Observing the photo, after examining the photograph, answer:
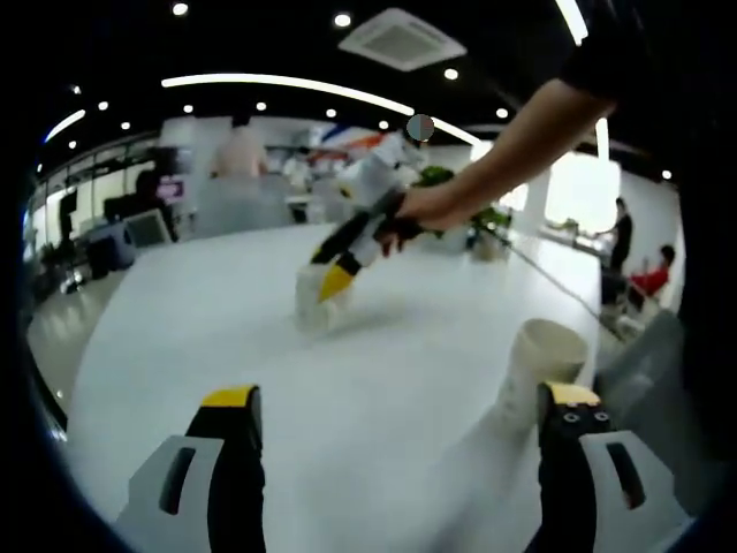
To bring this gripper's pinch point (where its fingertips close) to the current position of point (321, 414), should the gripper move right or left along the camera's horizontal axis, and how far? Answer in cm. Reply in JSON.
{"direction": "left", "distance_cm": 6.9}

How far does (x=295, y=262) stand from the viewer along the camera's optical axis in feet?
2.029

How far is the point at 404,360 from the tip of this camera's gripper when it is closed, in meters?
0.189

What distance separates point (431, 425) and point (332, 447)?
0.098 m

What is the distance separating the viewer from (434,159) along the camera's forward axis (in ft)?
21.049

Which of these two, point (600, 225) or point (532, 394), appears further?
point (600, 225)

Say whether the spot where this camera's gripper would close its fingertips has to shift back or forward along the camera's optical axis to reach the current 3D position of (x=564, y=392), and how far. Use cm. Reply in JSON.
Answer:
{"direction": "back", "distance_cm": 4.1}

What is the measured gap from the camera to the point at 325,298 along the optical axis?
31.2cm

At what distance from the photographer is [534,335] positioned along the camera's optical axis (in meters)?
0.213

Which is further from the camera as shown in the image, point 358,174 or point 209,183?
point 209,183

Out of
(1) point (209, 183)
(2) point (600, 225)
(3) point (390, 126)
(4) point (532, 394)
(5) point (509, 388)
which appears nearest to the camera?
(4) point (532, 394)

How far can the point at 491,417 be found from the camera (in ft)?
0.724

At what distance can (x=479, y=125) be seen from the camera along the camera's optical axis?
448.6cm

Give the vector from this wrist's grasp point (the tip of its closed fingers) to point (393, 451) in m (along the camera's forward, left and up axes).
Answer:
(0.058, -0.002, -0.098)

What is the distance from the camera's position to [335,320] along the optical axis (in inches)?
14.67

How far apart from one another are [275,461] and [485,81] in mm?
4208

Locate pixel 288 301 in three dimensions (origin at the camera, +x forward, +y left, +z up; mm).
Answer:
(417, 192, -32)

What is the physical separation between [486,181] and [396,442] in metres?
0.313

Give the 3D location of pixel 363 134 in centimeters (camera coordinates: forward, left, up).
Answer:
(523.4, 76.5, 368.8)

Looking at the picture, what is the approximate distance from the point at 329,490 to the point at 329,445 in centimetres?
4.6

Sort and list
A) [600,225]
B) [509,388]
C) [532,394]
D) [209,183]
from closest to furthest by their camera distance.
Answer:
[532,394] < [509,388] < [209,183] < [600,225]

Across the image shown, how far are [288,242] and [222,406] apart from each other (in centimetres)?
80.8

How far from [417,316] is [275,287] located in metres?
0.290

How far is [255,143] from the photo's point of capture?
1.786 metres

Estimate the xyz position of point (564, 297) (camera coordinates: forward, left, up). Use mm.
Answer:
(568, -477, -39)

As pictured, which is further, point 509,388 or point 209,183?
point 209,183

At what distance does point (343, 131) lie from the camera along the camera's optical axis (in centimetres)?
492.3
